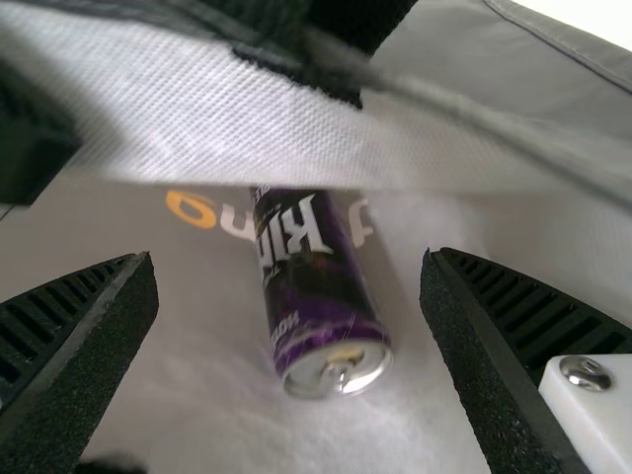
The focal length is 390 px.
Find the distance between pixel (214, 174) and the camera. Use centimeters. 10.6 cm
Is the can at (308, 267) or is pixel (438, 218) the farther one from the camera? pixel (438, 218)
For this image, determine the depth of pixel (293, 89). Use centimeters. 8.8 cm
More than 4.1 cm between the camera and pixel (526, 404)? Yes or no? yes
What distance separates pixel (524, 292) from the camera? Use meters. 0.088 m
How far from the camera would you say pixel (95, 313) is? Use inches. 3.3 in
